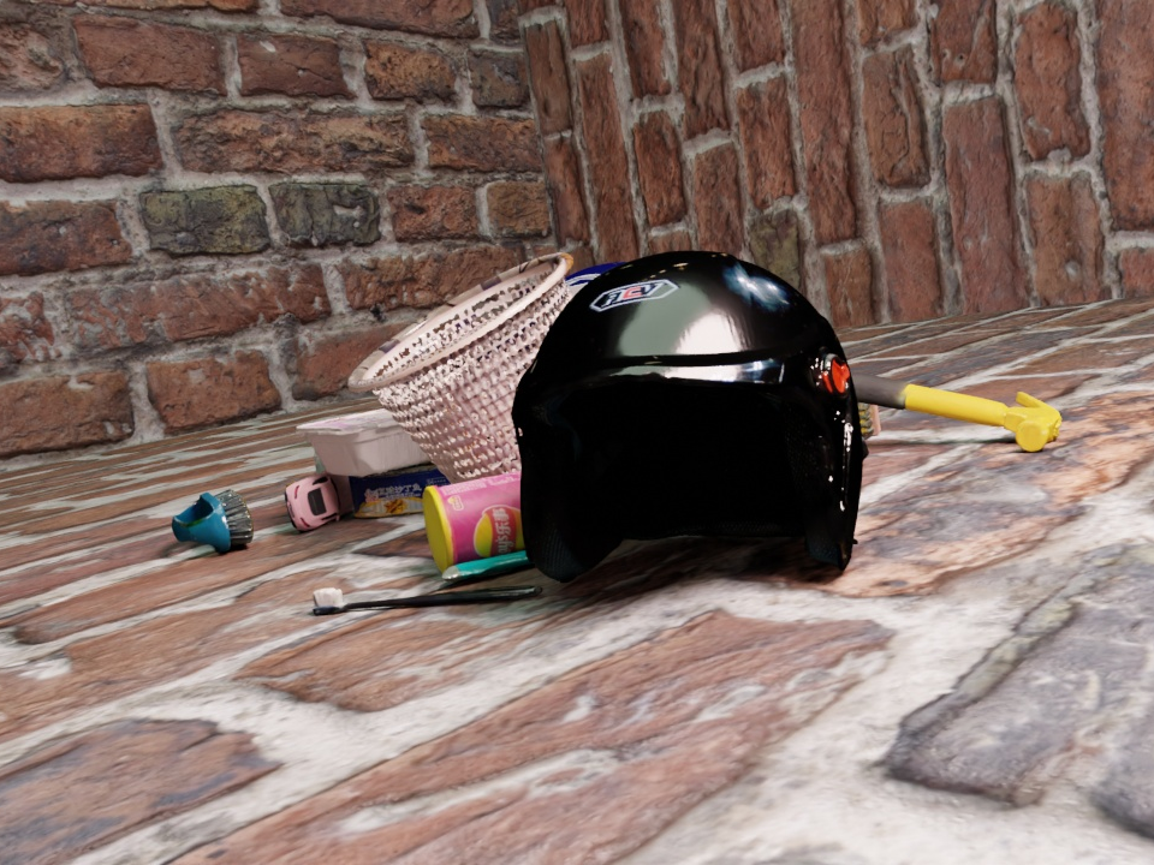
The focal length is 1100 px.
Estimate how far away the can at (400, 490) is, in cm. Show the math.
Edge pixels: (340, 501), (449, 481)
Real span across the view ≈ 12.0 cm
Span in the image = sqrt((449 - 340)^2 + (501 - 481)^2) = 111 px
Depth = focal length * real span / span in the image = 1100 * 12.0 / 111 = 118.9 cm
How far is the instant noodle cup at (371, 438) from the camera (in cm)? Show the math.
Edge pixels: (297, 427), (429, 461)
Real span across the view ≈ 14.9 cm
Span in the image = sqrt((429 - 297)^2 + (461 - 427)^2) = 136 px
Depth = focal length * real span / span in the image = 1100 * 14.9 / 136 = 120.5 cm
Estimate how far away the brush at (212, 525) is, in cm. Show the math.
Edge pixels: (171, 524), (252, 524)
Real span across the view ≈ 8.4 cm
Span in the image = 252 - 171 = 81 px
Depth = focal length * real span / span in the image = 1100 * 8.4 / 81 = 114.1 cm
